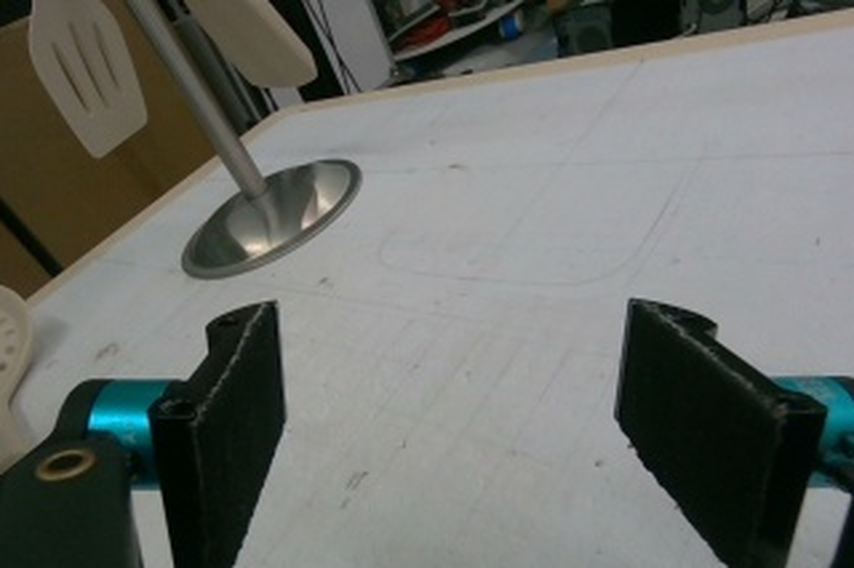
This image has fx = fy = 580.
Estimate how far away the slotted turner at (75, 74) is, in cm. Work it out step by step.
Actual span ~ 6.1 cm
Edges: (45, 90), (127, 49)
Span in pixels = sqrt((127 - 45)**2 + (90 - 49)**2) = 92 px
Depth = focal length * actual span / span in pixels = 580 * 6.1 / 92 = 38.5 cm
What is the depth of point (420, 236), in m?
0.322
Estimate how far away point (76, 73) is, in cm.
37.0
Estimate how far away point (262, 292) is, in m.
0.347
